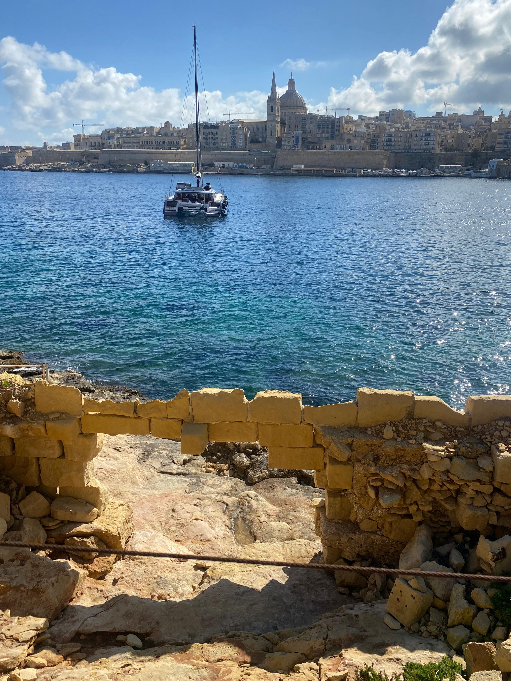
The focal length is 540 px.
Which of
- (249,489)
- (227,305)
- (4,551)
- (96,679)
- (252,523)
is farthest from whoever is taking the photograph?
(227,305)

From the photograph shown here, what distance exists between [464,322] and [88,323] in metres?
13.4

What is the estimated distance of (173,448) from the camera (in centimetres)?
1071

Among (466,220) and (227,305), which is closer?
(227,305)

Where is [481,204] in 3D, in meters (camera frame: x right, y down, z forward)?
(26.62, -16.04, 63.43)

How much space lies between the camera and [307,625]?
16.8 ft

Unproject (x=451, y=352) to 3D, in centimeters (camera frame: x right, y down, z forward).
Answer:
(598, 36, 1646)

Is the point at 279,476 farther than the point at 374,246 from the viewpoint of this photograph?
No

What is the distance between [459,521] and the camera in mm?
5258

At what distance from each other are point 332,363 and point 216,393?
33.2 ft

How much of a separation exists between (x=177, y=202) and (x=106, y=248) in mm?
17386

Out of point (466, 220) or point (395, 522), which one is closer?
point (395, 522)

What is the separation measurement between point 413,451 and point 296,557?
2184 millimetres

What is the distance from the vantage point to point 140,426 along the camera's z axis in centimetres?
588

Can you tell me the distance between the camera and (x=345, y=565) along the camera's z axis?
4.05 meters

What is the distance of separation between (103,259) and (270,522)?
26.2 meters

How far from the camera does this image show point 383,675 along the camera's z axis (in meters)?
3.78

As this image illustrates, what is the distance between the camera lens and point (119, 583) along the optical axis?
19.2 ft

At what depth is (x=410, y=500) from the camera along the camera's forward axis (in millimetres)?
5430

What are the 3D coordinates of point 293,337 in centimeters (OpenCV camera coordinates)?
(125, -10, 1772)

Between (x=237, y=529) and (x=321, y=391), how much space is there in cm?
664

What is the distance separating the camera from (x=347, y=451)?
545 centimetres

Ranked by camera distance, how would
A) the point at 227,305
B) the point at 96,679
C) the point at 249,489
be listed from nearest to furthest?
the point at 96,679 → the point at 249,489 → the point at 227,305
